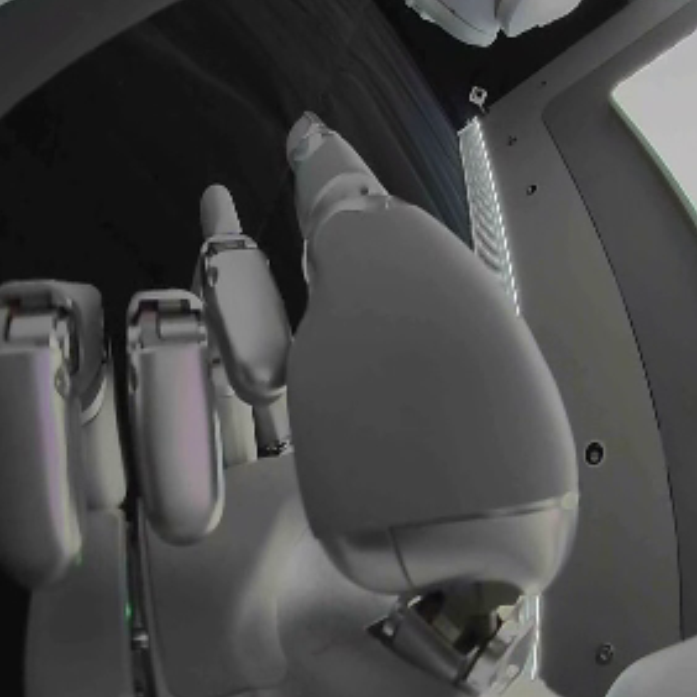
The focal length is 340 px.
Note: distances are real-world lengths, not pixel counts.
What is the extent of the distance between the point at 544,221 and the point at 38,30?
7.825 feet

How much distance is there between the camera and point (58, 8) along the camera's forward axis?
131mm

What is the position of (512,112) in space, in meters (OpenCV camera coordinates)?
(1.561, -1.625, 2.533)

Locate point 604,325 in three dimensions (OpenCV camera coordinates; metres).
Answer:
(1.277, -0.028, 1.426)

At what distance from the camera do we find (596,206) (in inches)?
63.62

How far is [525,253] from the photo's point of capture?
6.457ft

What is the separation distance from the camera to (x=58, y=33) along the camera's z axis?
5.96 inches

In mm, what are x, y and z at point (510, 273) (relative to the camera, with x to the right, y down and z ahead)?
(1050, -348, 2014)

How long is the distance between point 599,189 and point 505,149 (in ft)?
3.38

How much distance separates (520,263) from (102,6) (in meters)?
2.24

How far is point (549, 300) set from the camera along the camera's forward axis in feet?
5.66

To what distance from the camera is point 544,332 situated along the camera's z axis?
1683 mm

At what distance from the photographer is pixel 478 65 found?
2.49m

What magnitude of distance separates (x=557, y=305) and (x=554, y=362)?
275mm

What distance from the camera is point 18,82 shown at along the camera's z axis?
144 mm

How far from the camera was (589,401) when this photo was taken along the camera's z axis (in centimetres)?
138.5

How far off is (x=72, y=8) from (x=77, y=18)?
17 mm
